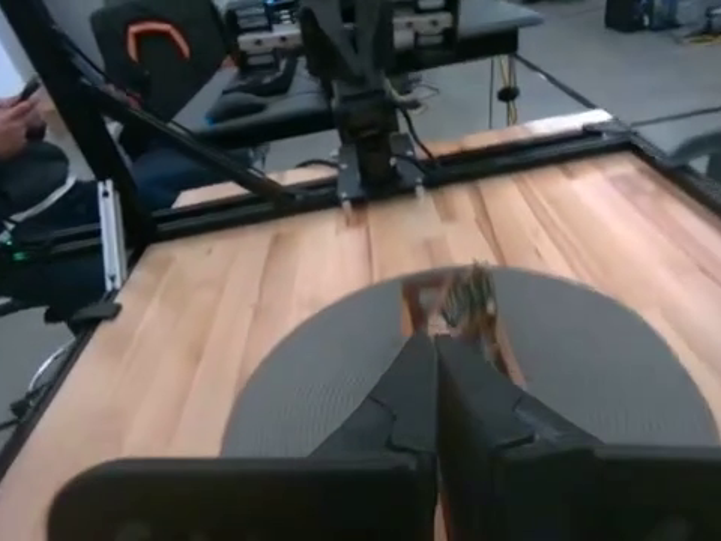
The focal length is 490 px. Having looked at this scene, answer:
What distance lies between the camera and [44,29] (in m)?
0.577

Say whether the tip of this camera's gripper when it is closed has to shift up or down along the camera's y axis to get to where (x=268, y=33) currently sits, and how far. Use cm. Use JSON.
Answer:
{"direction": "up", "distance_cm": 20.6}

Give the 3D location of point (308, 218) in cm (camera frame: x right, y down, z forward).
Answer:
(-7.3, -7.5, 70.8)

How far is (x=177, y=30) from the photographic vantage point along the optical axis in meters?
2.071

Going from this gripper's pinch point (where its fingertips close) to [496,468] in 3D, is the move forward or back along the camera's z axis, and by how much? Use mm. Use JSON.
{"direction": "back", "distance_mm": 47}

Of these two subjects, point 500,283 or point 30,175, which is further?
point 30,175

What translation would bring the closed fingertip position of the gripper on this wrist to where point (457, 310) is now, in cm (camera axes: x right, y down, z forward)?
(6.2, 1.3, 27.8)

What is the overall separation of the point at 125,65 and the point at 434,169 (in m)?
1.863

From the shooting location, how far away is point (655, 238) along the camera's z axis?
0.507 metres

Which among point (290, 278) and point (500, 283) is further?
point (290, 278)

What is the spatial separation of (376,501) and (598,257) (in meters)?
0.530

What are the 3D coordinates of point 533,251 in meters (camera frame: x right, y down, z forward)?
(0.194, -0.021, 0.532)

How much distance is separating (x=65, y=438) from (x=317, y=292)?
0.896 feet

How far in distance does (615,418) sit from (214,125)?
883mm

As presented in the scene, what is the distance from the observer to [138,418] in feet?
1.477

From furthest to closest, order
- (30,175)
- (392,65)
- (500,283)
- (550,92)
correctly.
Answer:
(550,92)
(30,175)
(500,283)
(392,65)

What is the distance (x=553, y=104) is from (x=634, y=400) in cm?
336.9

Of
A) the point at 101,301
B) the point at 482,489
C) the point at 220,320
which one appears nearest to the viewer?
the point at 482,489

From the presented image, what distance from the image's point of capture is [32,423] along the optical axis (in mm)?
472

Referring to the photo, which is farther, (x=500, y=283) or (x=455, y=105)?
(x=455, y=105)

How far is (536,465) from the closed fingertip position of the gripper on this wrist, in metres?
0.055

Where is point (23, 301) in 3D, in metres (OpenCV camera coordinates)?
(-0.822, 0.075, 1.226)

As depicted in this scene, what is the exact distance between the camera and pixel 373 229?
64.6cm

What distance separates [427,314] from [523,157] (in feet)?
1.298

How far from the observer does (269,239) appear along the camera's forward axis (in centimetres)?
68.1

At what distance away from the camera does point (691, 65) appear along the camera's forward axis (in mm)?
3388

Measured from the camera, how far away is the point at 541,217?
0.587 m
